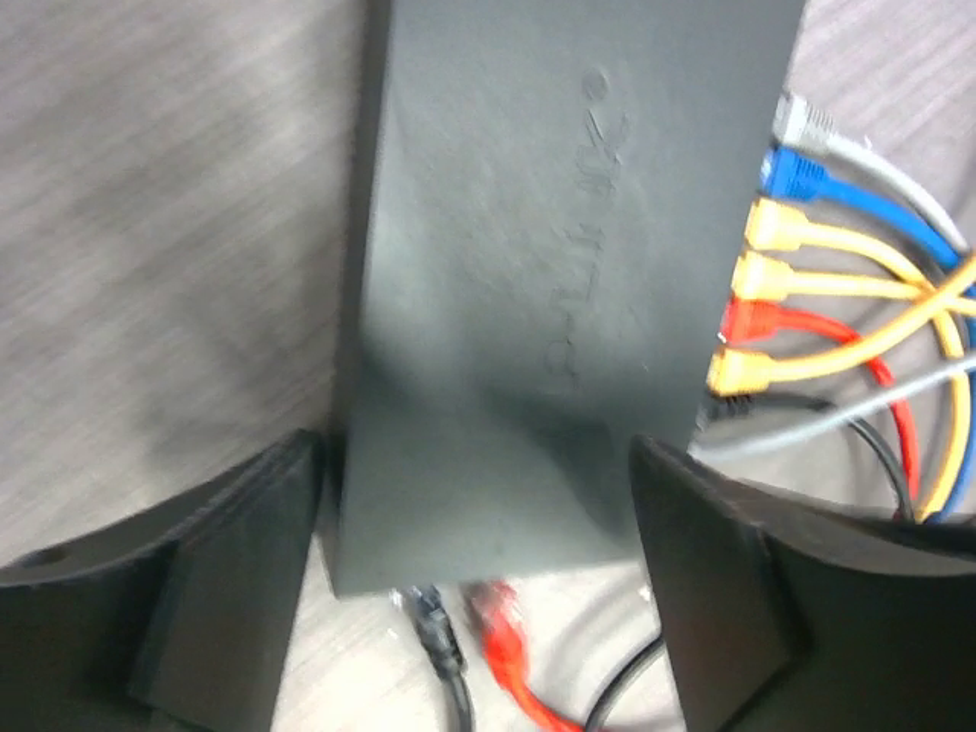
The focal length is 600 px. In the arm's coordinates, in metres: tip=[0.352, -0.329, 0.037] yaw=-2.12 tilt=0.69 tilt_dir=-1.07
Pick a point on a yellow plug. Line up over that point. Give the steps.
Yellow plug: at (773, 227)
Going straight down, the gripper lands at: (476, 442)
Offset right in the picture ≈ 0.097 m
Offset up in the picture ≈ 0.050 m
Picture right, in the arm's axes = (cos(yaw), sin(yaw)) = (cos(-2.12), sin(-2.12)) = (-0.522, -0.853)
Picture up, in the arm's axes = (-sin(yaw), cos(yaw)) = (0.853, -0.522)
Move = offset right · picture right + offset up · picture up = 0.097 · (-0.522, -0.853) + 0.050 · (0.853, -0.522) = (-0.008, -0.109) m
Target = tip + move = (0.352, -0.329) + (-0.008, -0.109) = (0.344, -0.438) m
Length of the move = √((-0.008)² + (-0.109)²) = 0.109 m
Lined up to begin with (within 0.02 m)? 0.109 ≥ 0.02, so no
